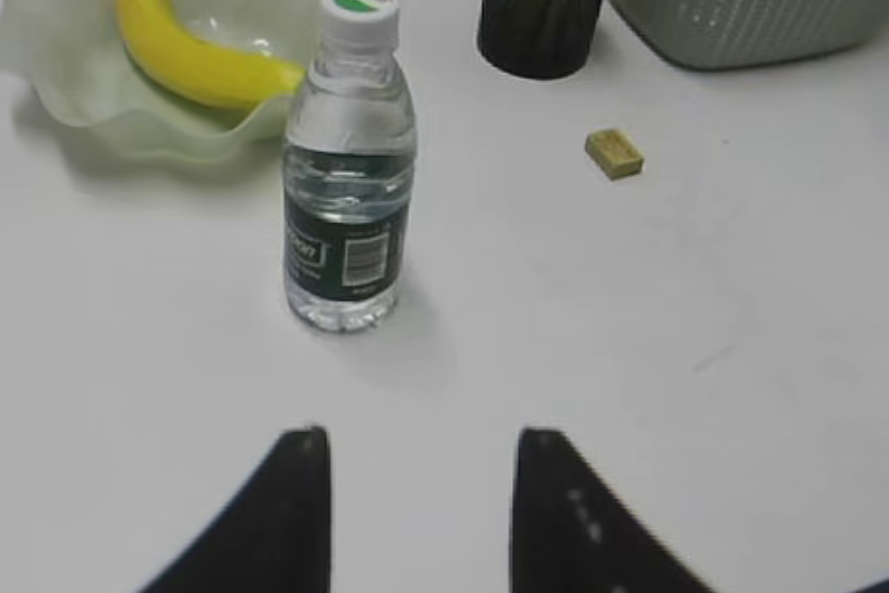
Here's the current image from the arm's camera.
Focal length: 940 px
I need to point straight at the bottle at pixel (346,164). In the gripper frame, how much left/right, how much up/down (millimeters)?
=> left by 27 millimeters and down by 33 millimeters
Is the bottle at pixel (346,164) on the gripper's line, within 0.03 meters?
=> no
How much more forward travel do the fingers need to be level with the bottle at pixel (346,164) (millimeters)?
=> 276 millimeters
